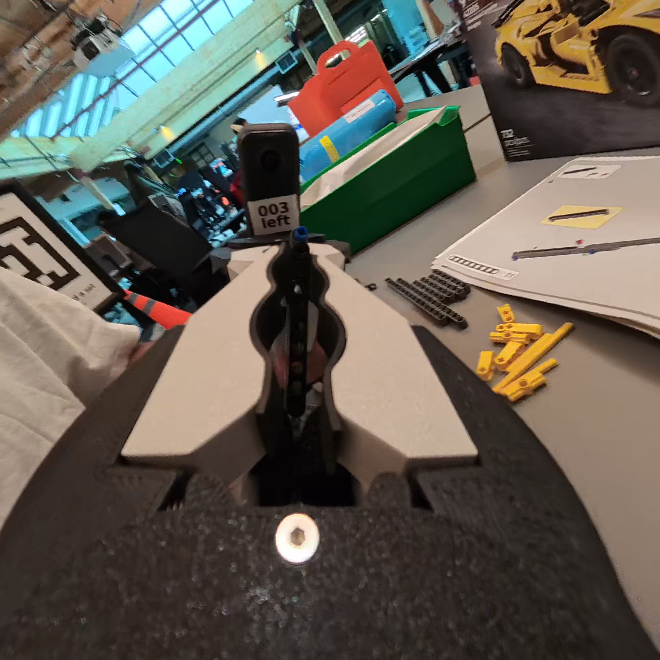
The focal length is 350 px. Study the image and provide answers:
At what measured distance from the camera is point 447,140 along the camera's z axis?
0.458m

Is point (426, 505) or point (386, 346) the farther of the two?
point (386, 346)

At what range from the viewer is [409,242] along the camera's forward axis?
470 millimetres

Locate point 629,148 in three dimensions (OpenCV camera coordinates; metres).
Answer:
(0.294, -0.182, 0.356)

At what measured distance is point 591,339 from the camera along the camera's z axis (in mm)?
237

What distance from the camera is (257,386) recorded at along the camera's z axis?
3.07 inches

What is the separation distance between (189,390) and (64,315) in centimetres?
40.9

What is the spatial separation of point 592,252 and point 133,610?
33.7 cm

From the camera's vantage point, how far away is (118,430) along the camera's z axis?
0.068 meters

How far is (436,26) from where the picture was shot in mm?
4151

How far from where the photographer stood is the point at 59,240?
0.678 meters

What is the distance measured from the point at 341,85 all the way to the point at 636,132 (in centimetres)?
112.6

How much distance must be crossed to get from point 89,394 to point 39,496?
395mm

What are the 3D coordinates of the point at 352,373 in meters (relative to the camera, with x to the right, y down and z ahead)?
(0.005, 0.009, 0.083)

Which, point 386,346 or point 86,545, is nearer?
point 86,545

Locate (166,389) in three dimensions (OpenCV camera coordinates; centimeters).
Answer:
(-3.6, 1.2, 7.6)

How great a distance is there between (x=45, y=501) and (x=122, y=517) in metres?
0.014

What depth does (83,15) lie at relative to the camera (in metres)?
3.425

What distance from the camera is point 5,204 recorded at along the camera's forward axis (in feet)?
1.983

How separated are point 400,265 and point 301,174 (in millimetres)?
893
